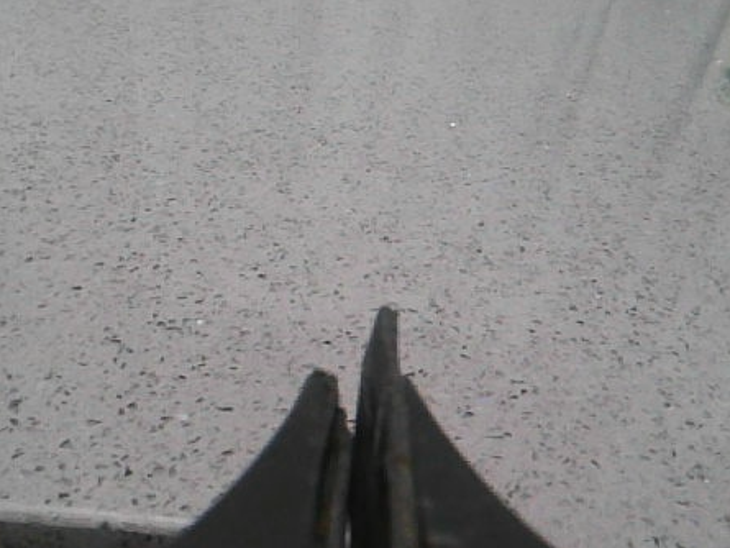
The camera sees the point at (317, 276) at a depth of 10 in.
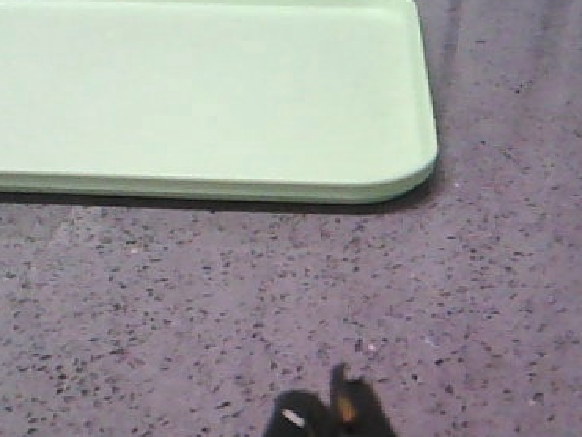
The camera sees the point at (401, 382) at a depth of 8 in.
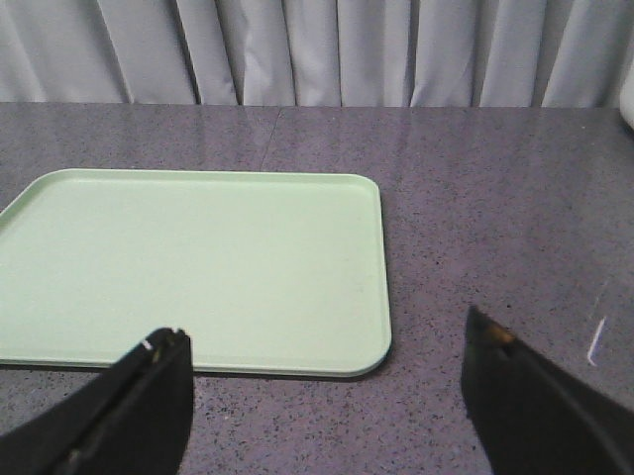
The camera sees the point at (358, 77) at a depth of 28 in.
